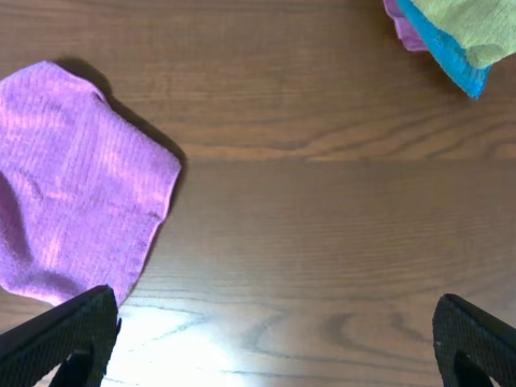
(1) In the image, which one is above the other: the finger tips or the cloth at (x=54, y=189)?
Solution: the cloth at (x=54, y=189)
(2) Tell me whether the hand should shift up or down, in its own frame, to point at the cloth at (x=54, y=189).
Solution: down
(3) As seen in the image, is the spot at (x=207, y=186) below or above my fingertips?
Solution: above
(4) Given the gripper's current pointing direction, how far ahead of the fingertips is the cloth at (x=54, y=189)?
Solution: 31 cm
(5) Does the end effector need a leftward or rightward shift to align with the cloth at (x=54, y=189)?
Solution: left
